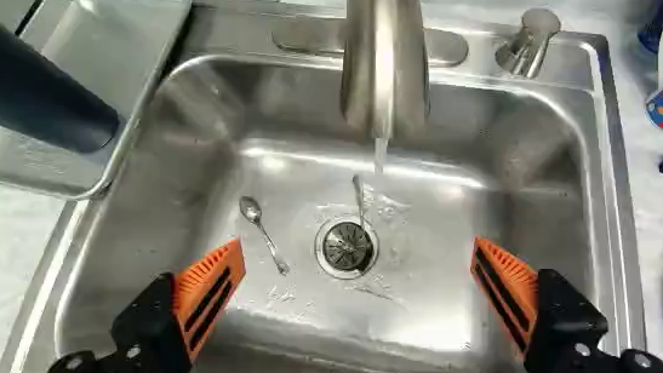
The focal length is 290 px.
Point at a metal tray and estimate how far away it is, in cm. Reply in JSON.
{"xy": [108, 30], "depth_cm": 41.8}
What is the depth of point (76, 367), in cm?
9.8
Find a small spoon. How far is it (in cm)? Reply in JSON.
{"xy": [249, 206], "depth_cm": 53.3}
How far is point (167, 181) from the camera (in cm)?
42.6
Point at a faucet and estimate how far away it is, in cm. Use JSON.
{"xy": [386, 103], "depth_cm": 15.3}
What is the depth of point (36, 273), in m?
0.308
